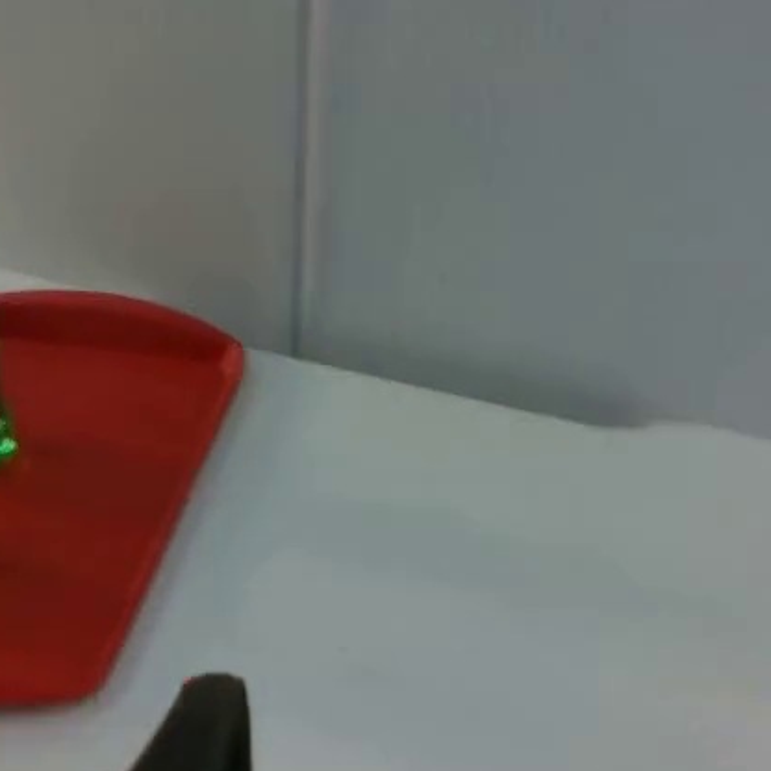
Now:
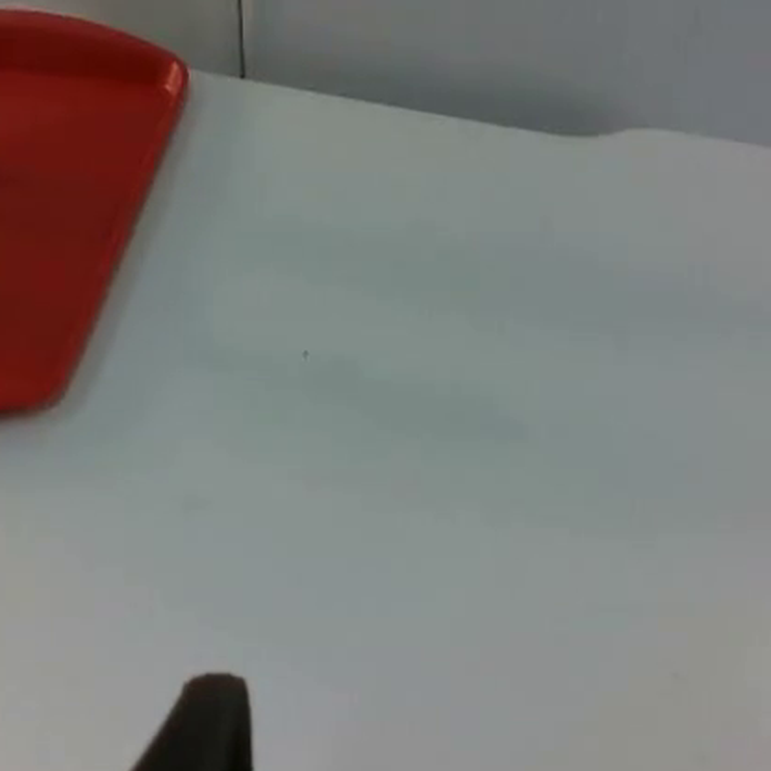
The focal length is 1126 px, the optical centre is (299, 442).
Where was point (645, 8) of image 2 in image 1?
[676, 321]
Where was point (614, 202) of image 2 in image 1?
[647, 503]
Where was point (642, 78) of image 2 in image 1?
[674, 381]
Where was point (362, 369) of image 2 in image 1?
[396, 672]
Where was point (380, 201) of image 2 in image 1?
[420, 490]
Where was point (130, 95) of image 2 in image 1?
[190, 373]
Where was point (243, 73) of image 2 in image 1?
[296, 350]
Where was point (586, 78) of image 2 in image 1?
[620, 377]
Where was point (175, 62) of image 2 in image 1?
[233, 343]
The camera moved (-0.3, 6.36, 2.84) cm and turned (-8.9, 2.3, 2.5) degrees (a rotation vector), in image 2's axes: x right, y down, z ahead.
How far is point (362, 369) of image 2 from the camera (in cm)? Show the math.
Same point in image 1: (396, 672)
Lens distortion: small
Without the rotation = (396, 672) rotated by (8.9, -2.3, -2.5) degrees = (355, 490)
Disparity in y = 490 − 369 = 121 px
Pixels from centre = 490 − 442 = 48 px
Depth = (focal length × move down − pixels from centre × move ahead) ÷ disparity = (1126 × 6.36 − 48 × 2.84) ÷ 121 = (7161.36 − 136.32) ÷ 121 = 7025.04 ÷ 121 = 58.1 cm
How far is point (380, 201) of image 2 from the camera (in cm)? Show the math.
Same point in image 1: (420, 490)
Lens distortion: small
Without the rotation = (420, 490) rotated by (8.9, -2.3, -2.5) degrees = (373, 310)
Disparity in y = 310 − 201 = 109 px
Pixels from centre = 310 − 442 = -132 px
Depth = (focal length × move down − pixels from centre × move ahead) ÷ disparity = (1126 × 6.36 − (-132) × 2.84) ÷ 109 = (7161.36 − (-374.88)) ÷ 109 = 7536.24 ÷ 109 = 69.1 cm
